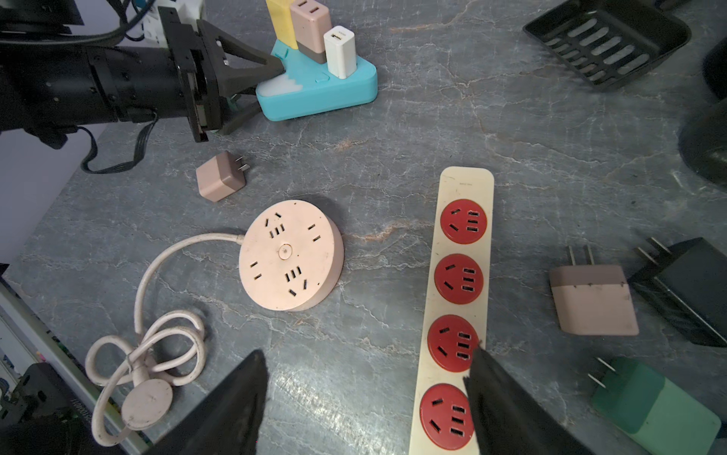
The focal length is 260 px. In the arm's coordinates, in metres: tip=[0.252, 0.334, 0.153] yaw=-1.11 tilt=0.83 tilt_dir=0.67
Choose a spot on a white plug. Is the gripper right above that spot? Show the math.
White plug: at (340, 51)
Going straight down, the gripper lands at: (400, 341)
Error right in the picture ≈ -0.042 m
Error up in the picture ≈ 0.248 m
Picture right, in the arm's axes = (cos(yaw), sin(yaw)) = (cos(-1.11), sin(-1.11)) = (0.445, -0.896)
Picture up, in the arm's axes = (-sin(yaw), cos(yaw)) = (0.896, 0.445)
Move = error right × picture right + error up × picture up = -0.042 × (0.445, -0.896) + 0.248 × (0.896, 0.445) = (0.204, 0.148) m
Goal = tip + move = (0.252, 0.334) + (0.204, 0.148) = (0.456, 0.482) m
Distance to move = √(0.204² + 0.148²) = 0.252 m
Lined up (within 0.02 m)? 0.252 ≥ 0.02, so no
